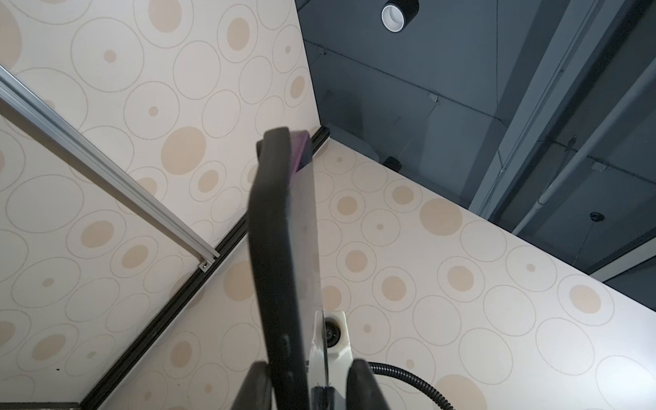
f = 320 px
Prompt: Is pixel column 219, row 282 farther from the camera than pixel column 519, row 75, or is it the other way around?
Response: Pixel column 519, row 75

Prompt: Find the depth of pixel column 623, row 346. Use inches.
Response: About 27.9 in

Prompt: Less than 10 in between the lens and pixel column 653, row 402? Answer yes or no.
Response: No

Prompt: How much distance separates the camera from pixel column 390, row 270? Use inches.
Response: About 33.1 in

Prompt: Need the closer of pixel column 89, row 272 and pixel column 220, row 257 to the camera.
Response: Pixel column 89, row 272

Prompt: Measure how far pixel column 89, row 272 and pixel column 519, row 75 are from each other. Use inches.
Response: About 117.9 in

